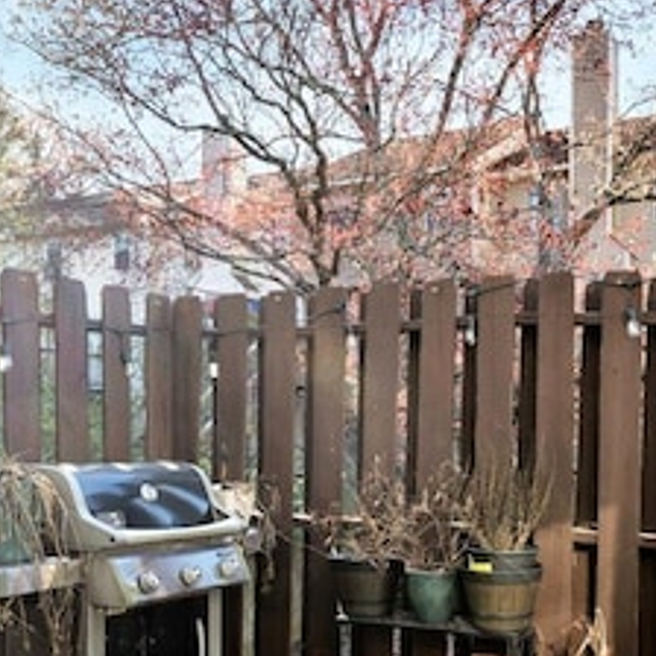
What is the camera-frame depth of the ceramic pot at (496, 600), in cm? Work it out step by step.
Opposite edges: (461, 588), (539, 588)
Actual size across the line of sight ≈ 27.5 cm
Apparent size = 539 − 461 = 78 px
Focal length ≈ 960 px
Distance = focal length × actual size / apparent size = 960 × 27.5 / 78 = 338.5 cm
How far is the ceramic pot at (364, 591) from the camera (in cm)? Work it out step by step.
Opposite edges: (333, 584), (399, 584)
Actual size across the line of sight ≈ 25.2 cm
Apparent size = 399 − 333 = 66 px
Distance = focal length × actual size / apparent size = 960 × 25.2 / 66 = 366.5 cm
